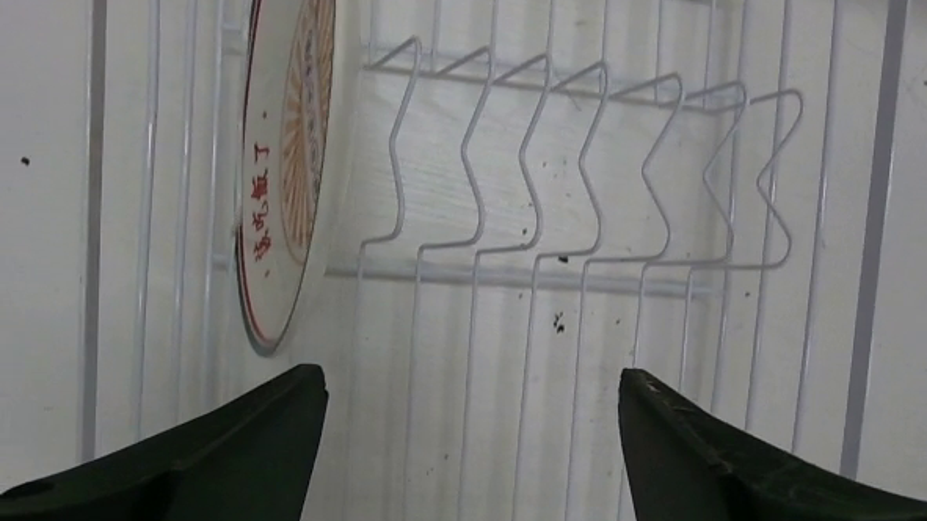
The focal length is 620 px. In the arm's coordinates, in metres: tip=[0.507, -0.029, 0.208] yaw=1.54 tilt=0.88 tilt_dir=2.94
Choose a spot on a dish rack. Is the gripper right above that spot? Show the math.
Dish rack: pixel (584, 145)
Going straight down, the gripper lands at: (413, 333)
Offset right in the picture ≈ 0.096 m
Offset up in the picture ≈ 0.106 m
Picture right, in the arm's axes = (cos(yaw), sin(yaw)) = (cos(1.54), sin(1.54)) = (0.031, 1.000)
Picture up, in the arm's axes = (-sin(yaw), cos(yaw)) = (-1.000, 0.031)
Move = offset right × picture right + offset up × picture up = 0.096 × (0.031, 1.000) + 0.106 × (-1.000, 0.031) = (-0.103, 0.099) m
Goal = tip + move = (0.507, -0.029) + (-0.103, 0.099) = (0.404, 0.070) m
Length of the move = √((-0.103)² + 0.099²) = 0.143 m
Lined up (within 0.02 m)? 0.143 ≥ 0.02, so no
